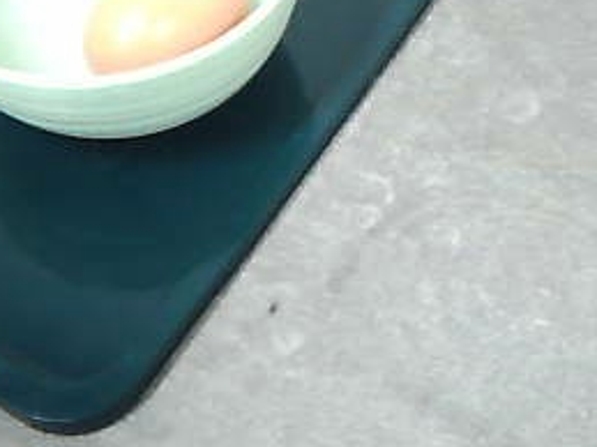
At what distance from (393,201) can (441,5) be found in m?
0.091

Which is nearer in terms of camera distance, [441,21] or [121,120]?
[121,120]

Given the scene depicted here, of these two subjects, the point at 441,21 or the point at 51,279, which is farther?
the point at 441,21

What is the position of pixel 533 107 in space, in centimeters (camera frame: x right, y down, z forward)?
(8.2, -4.1, 37.1)

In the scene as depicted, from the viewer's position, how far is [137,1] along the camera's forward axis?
33.7cm

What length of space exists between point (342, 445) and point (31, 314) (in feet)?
0.348

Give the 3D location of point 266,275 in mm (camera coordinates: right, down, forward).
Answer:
(-10, 17, 336)

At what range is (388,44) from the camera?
38.2 centimetres

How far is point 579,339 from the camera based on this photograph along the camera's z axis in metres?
0.319

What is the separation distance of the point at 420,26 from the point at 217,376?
0.159 metres

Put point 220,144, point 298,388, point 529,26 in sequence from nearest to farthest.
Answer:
point 298,388
point 220,144
point 529,26

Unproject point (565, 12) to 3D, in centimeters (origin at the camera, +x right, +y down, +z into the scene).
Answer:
(9.9, -7.8, 39.5)

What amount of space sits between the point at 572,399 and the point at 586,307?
32mm

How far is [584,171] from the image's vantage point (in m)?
0.355

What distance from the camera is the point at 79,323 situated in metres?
0.322

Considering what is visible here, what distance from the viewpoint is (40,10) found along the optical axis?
0.382 m

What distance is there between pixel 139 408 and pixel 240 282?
53 millimetres

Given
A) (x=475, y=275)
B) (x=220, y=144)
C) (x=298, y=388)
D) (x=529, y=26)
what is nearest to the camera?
(x=298, y=388)

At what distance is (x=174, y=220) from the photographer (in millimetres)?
344

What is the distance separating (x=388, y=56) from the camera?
0.382 meters

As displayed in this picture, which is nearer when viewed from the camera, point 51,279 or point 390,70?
point 51,279

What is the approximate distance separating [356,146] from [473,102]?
0.046 meters

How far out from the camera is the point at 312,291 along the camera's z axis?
332 mm
